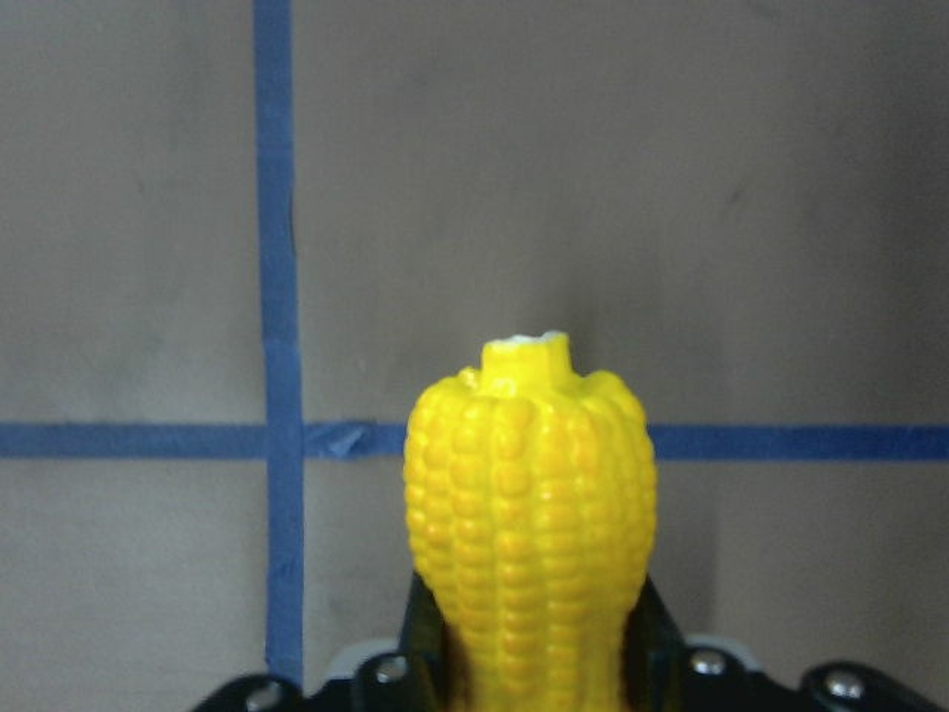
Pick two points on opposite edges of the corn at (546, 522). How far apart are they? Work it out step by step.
Real size ≈ 4.9 cm
Opposite edges: (408, 522), (654, 522)
Apparent size = 654 − 408 = 246 px
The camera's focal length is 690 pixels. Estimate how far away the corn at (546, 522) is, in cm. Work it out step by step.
Distance from the camera = focal length × real size / apparent size = 690 × 4.9 / 246 = 13.7 cm
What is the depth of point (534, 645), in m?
0.132
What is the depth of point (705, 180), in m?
0.183
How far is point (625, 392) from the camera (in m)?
0.141
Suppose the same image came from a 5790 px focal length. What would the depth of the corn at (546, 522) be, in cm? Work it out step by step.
Distance from the camera = focal length × real size / apparent size = 5790 × 4.9 / 246 = 115.3 cm
